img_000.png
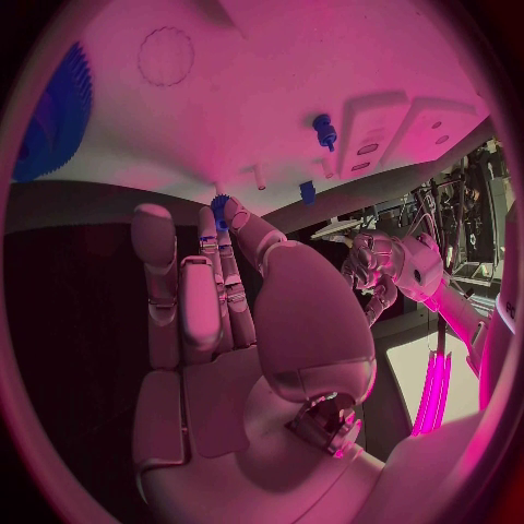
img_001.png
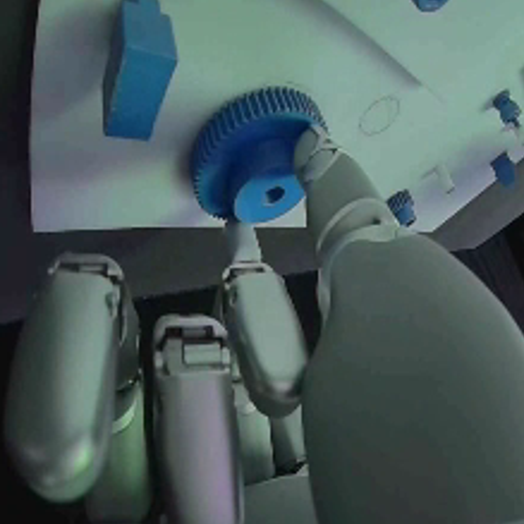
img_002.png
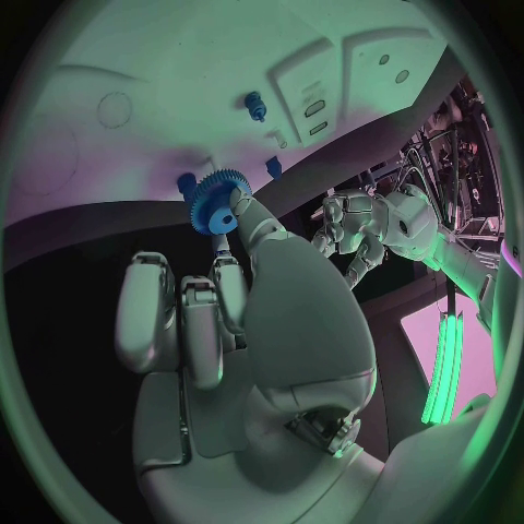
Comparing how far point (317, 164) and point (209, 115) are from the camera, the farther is point (317, 164).
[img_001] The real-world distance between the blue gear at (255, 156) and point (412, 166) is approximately 0.137m.
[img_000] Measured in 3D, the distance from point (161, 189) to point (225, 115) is 0.084m.
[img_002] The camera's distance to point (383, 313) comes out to 1.885m.
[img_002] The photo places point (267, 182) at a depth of 0.262m.
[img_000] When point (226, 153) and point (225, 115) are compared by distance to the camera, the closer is point (225, 115).
